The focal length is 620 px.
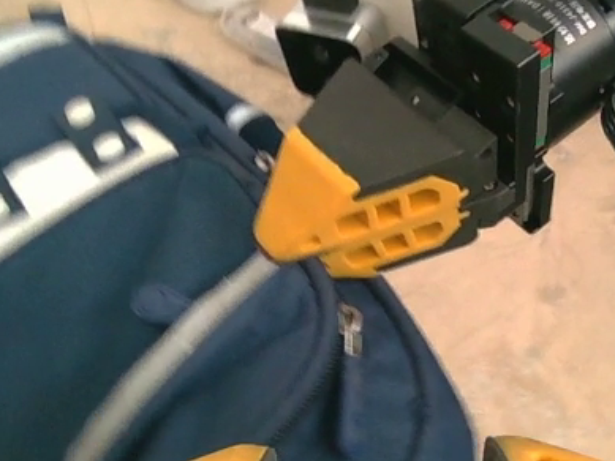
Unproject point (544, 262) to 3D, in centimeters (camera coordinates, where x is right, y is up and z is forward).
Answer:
(18.3, -2.5, 46.1)

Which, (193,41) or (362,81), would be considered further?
(193,41)

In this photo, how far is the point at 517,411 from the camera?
1.254ft

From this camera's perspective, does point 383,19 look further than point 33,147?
No

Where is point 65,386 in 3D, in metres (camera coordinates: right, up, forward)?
(-0.098, -0.064, 0.261)

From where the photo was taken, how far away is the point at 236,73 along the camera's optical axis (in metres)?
0.537

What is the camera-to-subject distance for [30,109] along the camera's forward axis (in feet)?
1.165

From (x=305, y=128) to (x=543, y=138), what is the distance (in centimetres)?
7.7

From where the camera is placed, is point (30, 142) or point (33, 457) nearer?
point (33, 457)

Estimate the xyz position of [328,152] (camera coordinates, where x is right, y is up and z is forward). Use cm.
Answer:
(0.7, 2.3, 18.7)

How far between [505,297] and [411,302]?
0.073 metres

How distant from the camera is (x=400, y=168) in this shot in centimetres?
18.0

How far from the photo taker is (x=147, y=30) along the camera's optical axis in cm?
55.3

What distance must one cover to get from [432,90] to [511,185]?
42 millimetres

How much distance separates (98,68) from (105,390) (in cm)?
20.9

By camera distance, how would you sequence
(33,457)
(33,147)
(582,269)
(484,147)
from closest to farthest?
1. (484,147)
2. (33,457)
3. (33,147)
4. (582,269)

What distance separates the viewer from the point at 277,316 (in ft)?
0.776

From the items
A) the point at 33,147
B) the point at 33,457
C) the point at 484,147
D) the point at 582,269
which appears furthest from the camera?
the point at 582,269

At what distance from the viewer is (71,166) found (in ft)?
1.076

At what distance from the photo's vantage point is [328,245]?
0.193m

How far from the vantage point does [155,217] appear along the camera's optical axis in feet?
0.990

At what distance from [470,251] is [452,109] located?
0.284m
